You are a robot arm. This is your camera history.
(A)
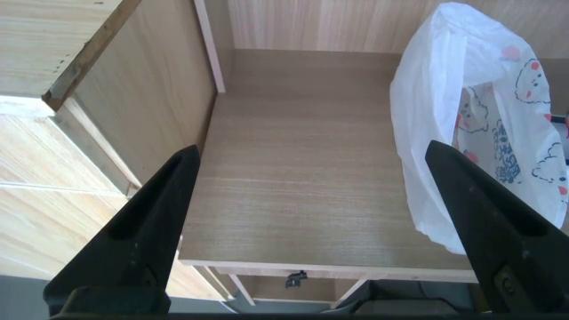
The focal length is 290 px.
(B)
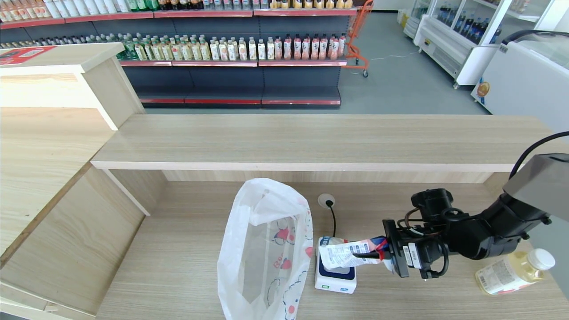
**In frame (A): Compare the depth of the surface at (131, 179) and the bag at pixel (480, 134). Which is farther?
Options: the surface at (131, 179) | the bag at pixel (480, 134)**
the bag at pixel (480, 134)

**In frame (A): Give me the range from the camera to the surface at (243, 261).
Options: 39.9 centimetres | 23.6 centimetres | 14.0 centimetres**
39.9 centimetres

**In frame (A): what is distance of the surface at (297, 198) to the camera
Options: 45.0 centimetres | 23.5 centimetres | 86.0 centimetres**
45.0 centimetres

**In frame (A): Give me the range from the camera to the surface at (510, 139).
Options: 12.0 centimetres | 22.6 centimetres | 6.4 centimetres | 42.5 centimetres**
42.5 centimetres

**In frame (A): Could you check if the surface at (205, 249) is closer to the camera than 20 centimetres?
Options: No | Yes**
No

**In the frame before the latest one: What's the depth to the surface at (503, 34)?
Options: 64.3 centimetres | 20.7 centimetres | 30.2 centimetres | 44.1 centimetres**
44.1 centimetres

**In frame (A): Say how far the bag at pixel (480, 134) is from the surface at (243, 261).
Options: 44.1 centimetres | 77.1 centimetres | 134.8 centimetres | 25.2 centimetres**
44.1 centimetres

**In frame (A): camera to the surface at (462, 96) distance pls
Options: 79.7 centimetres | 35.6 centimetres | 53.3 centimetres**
53.3 centimetres

